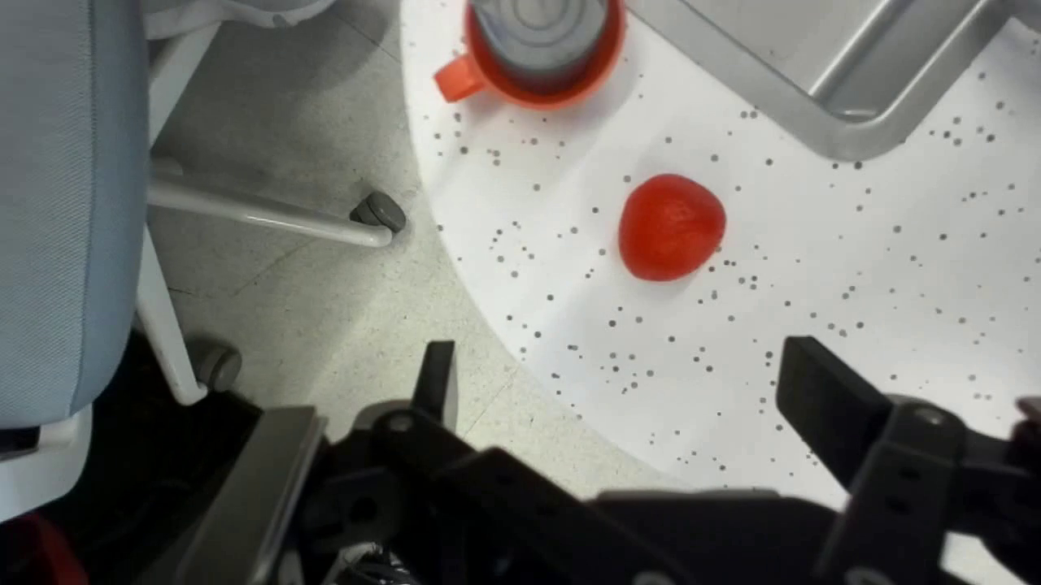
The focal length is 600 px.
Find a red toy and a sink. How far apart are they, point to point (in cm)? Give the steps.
Red toy: pixel (671, 229), depth ≈ 24.5 cm
Sink: pixel (854, 140), depth ≈ 24.6 cm
Offset across the image ≈ 8.4 cm
Depth offset = 24.6 - 24.5 = 0.1 cm
Total distance = sqrt(offset across the image^2 + depth offset^2) = sqrt(8.4^2 + 0.1^2) = 8.4 cm
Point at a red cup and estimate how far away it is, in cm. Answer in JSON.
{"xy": [540, 99], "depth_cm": 22.0}
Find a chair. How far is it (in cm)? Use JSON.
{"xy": [66, 203], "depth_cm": 40.1}
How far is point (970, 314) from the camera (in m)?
0.263
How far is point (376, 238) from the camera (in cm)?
79.8
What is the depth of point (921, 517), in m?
0.083
